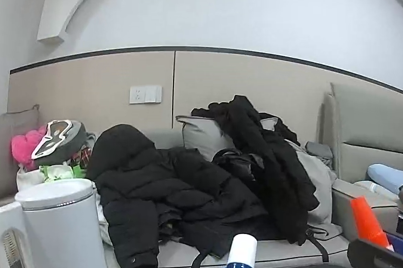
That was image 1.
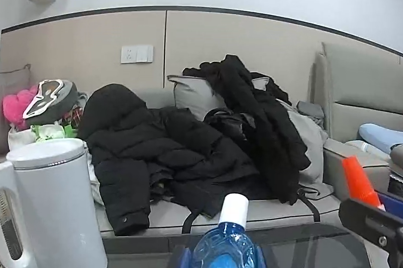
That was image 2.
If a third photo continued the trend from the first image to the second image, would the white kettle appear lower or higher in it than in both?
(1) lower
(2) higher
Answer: (2) higher
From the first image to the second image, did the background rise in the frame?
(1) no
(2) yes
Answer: (2) yes
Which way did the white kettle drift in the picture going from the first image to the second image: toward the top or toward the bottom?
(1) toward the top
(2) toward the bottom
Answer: (1) toward the top
